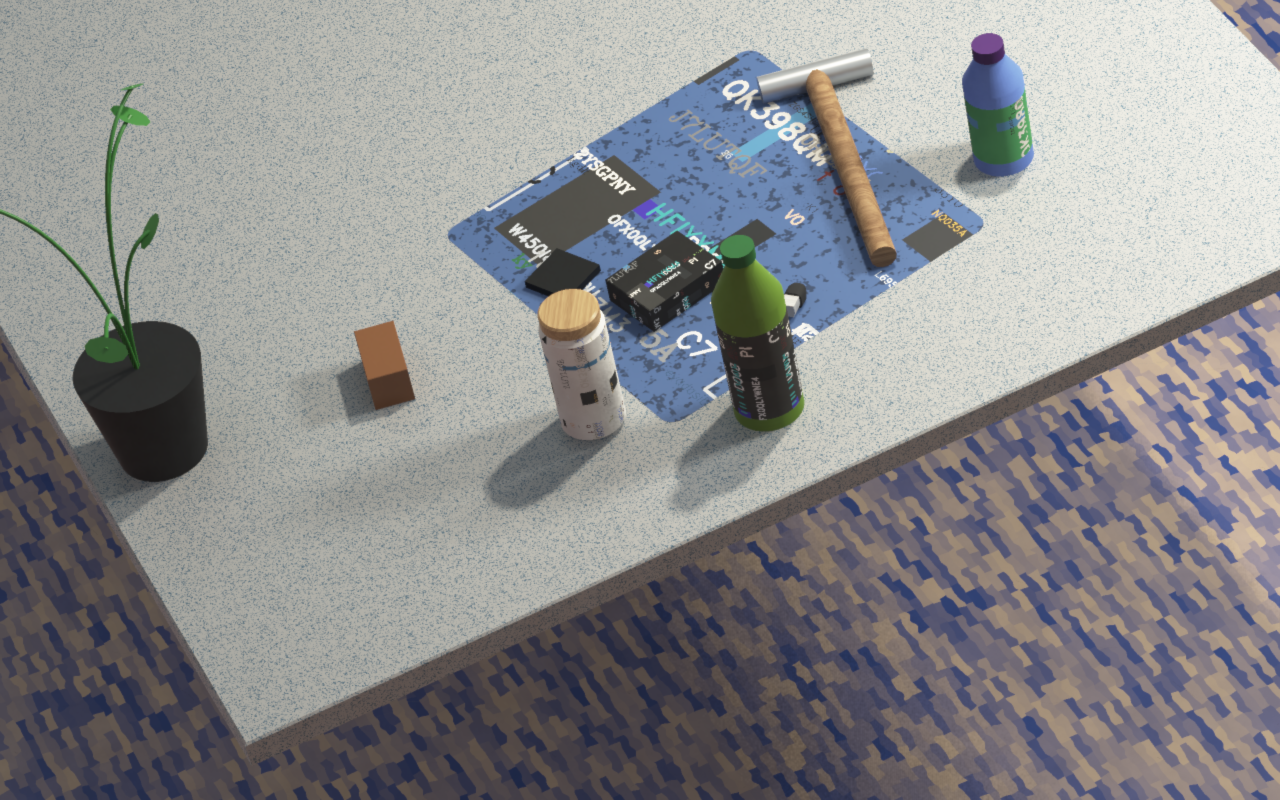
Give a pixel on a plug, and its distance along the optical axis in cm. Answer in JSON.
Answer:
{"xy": [795, 298], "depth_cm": 440.3}

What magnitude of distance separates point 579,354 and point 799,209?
0.357 metres

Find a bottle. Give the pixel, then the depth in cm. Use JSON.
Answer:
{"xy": [996, 109], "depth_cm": 444.4}

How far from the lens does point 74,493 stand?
217.93 inches

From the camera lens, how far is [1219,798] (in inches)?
194.08

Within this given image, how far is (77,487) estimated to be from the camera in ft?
18.182

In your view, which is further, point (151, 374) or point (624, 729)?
point (624, 729)

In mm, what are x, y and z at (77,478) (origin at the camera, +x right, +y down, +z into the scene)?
(-650, 91, 5553)

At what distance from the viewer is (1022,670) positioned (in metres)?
5.100

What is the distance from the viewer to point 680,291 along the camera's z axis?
174.04 inches

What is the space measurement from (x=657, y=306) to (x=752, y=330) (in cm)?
20.7

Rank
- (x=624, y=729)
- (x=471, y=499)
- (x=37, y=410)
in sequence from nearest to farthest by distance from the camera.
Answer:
(x=471, y=499) → (x=624, y=729) → (x=37, y=410)

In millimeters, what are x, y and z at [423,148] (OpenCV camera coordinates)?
(-210, -244, 4667)

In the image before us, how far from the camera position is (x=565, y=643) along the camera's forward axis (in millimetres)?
5238

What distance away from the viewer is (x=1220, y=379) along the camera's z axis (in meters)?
5.365

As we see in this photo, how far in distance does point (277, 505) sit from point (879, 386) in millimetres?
554

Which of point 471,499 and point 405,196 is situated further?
point 405,196

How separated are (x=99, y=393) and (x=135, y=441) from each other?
0.180ft

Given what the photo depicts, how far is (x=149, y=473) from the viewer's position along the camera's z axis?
438.0cm
